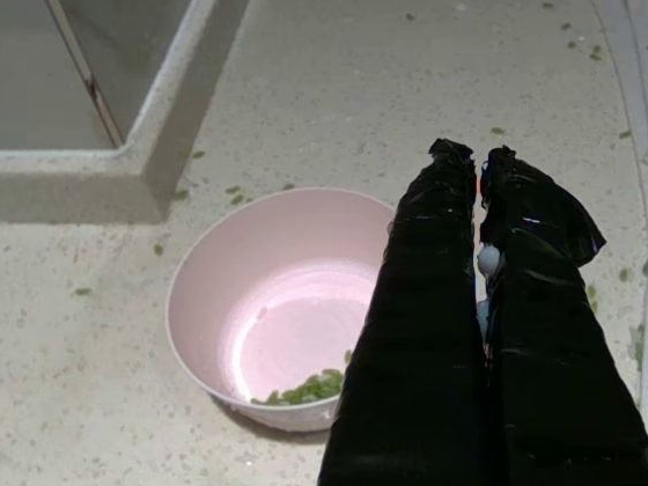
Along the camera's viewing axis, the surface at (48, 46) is 38 cm out.
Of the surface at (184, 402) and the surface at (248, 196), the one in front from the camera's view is the surface at (184, 402).
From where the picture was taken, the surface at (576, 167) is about 43 cm away.
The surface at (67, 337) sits 40 cm from the camera.
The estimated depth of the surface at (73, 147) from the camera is 43 cm.
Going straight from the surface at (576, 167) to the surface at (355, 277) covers 15 cm.
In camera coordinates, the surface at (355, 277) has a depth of 39 cm.
